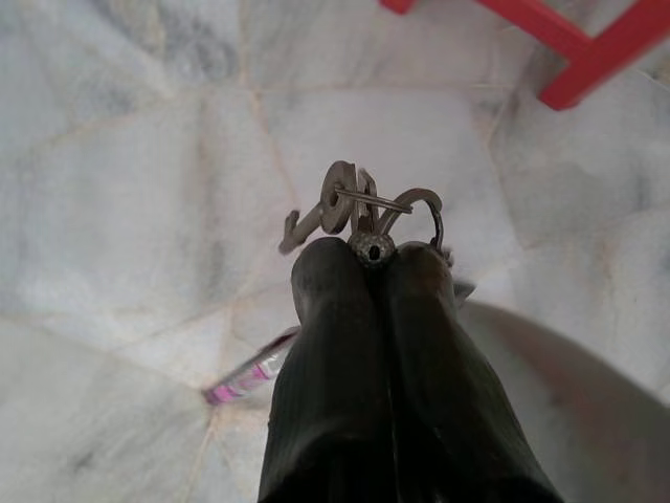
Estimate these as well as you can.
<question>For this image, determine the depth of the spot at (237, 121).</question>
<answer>60.0 cm.</answer>
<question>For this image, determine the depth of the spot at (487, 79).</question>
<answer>62.0 cm.</answer>
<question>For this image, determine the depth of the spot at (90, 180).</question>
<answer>59.5 cm.</answer>
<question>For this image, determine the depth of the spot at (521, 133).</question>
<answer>62.9 cm.</answer>
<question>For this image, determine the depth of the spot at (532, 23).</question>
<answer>50.9 cm.</answer>
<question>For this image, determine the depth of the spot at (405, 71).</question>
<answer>61.2 cm.</answer>
